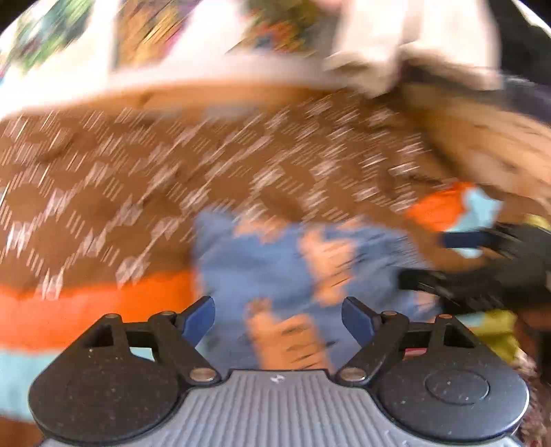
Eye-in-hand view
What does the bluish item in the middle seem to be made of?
It seems to be made of soft fabric.
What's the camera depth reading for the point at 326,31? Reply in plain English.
The depth is 55.8 cm.
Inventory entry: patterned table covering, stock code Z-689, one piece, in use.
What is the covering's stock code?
Z-689
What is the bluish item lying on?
a colorful patterned cloth
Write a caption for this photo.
Black gripper fingers face a crumpled bluish cloth item on a colorful patterned covering.
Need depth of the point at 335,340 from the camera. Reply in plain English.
I'd say 17.4 cm.
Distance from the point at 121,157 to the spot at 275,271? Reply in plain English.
Approximately 32.8 cm.
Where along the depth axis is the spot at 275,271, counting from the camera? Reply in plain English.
Looks like 21.4 cm.
